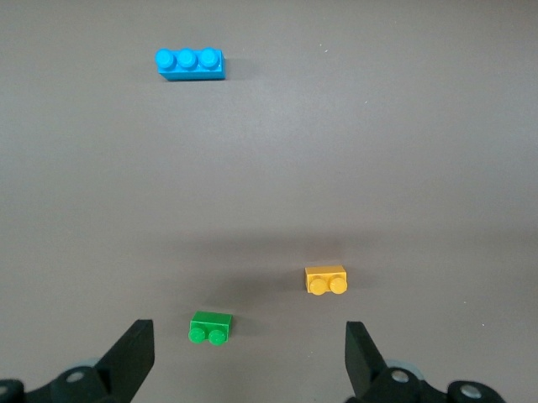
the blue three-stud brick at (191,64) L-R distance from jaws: left 4.2 inches
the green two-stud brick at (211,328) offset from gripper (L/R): left 3.4 inches
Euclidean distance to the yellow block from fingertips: 14.5 inches
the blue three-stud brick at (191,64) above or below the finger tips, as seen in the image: above
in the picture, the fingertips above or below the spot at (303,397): above
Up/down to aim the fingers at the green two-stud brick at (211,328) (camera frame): down
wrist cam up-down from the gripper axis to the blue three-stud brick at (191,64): up 9.4 inches
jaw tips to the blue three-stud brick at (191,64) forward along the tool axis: 12.8 inches
